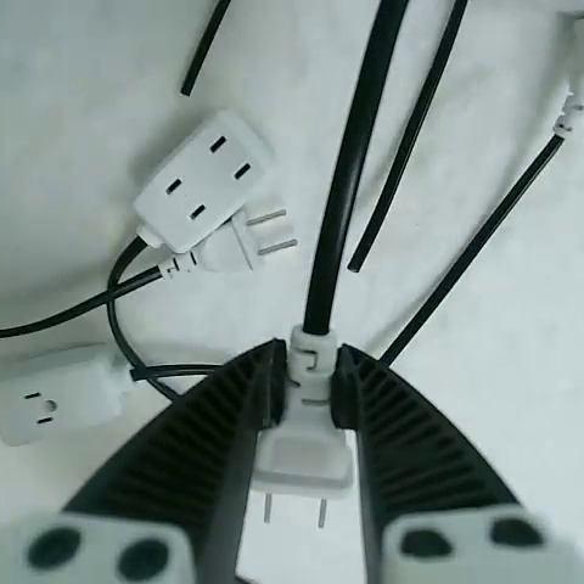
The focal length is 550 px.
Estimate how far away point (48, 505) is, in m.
0.254
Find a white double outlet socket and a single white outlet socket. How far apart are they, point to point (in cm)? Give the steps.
White double outlet socket: pixel (201, 183), depth ≈ 18.7 cm
Single white outlet socket: pixel (43, 408), depth ≈ 21.5 cm
Gap across the image ≈ 10.7 cm
Depth gap = 21.5 - 18.7 = 2.8 cm
Total distance = √(gap across the image² + depth gap²) = √(10.7² + 2.8²) = 11.1 cm
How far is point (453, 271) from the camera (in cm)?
22.2
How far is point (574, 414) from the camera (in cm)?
24.9
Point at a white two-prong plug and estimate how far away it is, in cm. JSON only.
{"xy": [297, 456], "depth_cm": 12.9}
